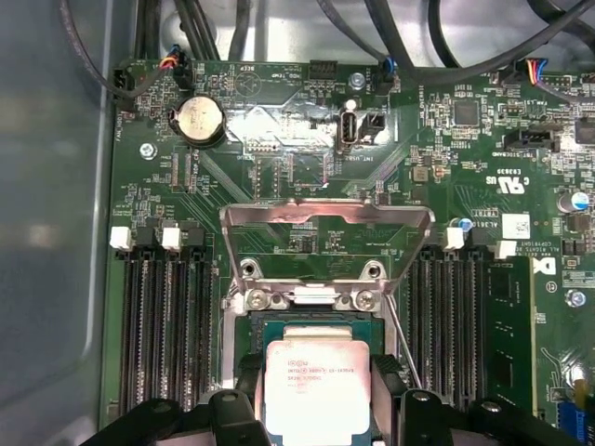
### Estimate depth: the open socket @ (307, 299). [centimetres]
approx. 15.9 cm

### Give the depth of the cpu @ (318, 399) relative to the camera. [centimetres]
approx. 14.5 cm

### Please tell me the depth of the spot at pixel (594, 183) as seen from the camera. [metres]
approx. 0.171 m

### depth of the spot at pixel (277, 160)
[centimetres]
approx. 16.8 cm

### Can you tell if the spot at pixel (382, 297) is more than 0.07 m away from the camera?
yep

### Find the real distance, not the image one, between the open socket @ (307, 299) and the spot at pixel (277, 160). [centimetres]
approx. 6.4 cm

